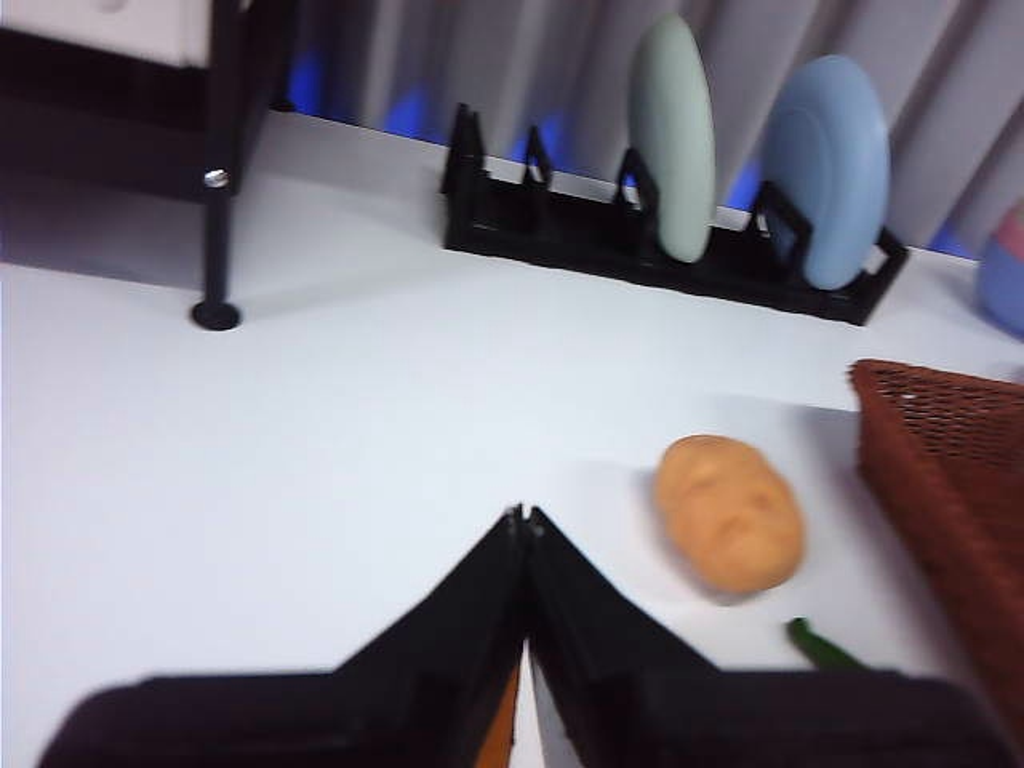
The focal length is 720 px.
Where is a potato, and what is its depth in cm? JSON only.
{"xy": [730, 512], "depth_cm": 34.1}
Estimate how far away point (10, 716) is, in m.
0.246
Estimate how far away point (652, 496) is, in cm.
41.7
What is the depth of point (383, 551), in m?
0.338
